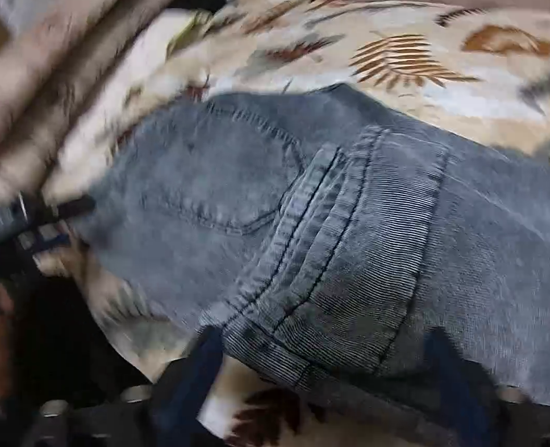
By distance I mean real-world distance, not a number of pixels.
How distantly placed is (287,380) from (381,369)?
0.05 meters

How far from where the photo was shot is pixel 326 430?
146mm

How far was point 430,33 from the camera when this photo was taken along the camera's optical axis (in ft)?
1.12

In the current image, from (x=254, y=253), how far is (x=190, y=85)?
343 mm

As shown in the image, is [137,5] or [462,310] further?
[137,5]

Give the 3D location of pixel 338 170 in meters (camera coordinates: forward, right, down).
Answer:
(0.216, 0.043, -0.037)

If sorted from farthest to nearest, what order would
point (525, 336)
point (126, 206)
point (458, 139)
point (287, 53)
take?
point (287, 53) → point (126, 206) → point (458, 139) → point (525, 336)

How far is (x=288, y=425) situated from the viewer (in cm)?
15.6

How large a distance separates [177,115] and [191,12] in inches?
18.35

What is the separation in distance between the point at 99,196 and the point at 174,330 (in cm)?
15.7

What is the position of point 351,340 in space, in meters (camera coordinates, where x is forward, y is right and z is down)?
(0.154, 0.038, 0.060)

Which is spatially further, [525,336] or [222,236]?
[222,236]

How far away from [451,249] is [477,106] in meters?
0.17

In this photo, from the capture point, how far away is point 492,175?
0.19m

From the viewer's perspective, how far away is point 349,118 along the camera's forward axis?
0.26 m

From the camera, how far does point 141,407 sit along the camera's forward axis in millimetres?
69

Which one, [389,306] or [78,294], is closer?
[389,306]

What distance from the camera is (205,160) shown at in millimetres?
253

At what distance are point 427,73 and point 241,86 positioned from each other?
0.23 metres

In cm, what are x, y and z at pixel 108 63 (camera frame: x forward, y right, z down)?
(52.5, -34.6, -32.1)

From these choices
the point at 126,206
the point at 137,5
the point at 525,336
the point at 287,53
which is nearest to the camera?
the point at 525,336

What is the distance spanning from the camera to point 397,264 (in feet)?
0.55

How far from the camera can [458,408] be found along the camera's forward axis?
0.224 ft
